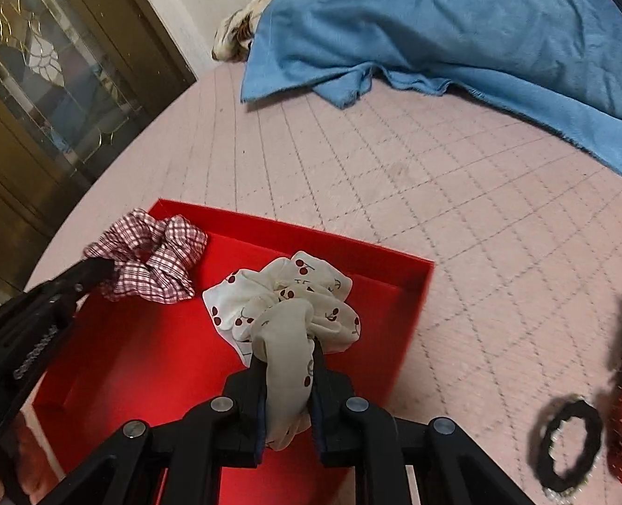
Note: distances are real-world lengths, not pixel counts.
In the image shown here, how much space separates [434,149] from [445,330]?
17.1cm

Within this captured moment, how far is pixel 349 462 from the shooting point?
0.061 m

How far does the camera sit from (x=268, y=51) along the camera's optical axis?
1.268 ft

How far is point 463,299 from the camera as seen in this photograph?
0.157m

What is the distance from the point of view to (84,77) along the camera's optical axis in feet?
1.809

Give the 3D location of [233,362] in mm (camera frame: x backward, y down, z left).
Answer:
(-163, 68, 47)

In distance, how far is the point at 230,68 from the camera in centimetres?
52.4

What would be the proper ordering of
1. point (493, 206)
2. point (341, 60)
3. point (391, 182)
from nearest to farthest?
1. point (493, 206)
2. point (391, 182)
3. point (341, 60)

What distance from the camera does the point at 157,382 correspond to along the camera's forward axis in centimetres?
16.4

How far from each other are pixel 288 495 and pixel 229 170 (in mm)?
298

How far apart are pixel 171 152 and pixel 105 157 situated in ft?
1.931

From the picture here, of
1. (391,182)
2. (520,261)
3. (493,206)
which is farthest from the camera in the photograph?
(391,182)

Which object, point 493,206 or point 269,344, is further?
point 493,206

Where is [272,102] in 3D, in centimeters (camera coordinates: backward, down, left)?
(-37.0, -21.7, 5.0)

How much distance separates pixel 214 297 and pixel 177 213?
0.136 metres

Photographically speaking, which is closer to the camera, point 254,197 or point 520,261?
point 520,261

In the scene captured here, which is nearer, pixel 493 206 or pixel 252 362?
pixel 252 362

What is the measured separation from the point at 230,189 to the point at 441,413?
0.853ft

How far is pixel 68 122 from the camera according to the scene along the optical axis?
56.9cm

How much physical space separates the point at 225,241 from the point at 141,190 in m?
0.218

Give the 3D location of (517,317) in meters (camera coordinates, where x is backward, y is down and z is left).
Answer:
(-0.139, 0.037, -0.129)

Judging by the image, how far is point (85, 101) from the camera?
0.591 metres

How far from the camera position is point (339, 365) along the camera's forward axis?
15.1cm
